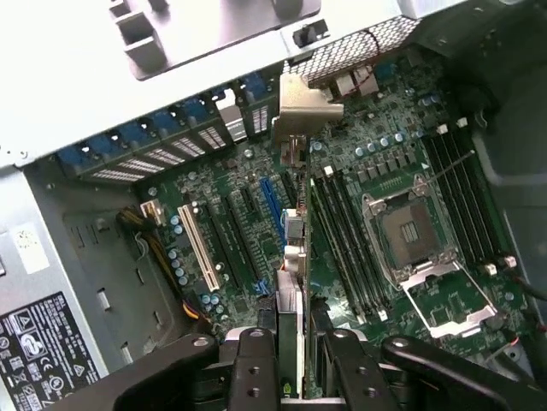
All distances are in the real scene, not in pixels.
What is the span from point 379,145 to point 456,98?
0.090 meters

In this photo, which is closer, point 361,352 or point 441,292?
point 361,352

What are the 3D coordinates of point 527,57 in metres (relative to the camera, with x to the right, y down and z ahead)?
(0.183, -0.109, 0.239)

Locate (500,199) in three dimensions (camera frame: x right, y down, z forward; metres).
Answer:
(0.223, -0.010, 0.327)

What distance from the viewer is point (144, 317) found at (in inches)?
10.11

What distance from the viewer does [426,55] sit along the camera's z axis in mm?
311

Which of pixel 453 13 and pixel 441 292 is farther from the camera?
pixel 441 292

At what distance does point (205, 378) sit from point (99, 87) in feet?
1.112

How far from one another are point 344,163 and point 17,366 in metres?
0.289

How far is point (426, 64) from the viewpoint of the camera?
32.9 centimetres

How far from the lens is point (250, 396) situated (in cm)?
7.3

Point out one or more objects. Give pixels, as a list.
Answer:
- graphics card (295, 248)

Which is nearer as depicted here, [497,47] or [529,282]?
[497,47]

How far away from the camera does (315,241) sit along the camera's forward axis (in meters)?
0.332

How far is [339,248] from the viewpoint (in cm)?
33.1

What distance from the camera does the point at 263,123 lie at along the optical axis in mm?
289

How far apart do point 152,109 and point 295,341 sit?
0.446 feet

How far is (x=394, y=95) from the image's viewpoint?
12.97 inches
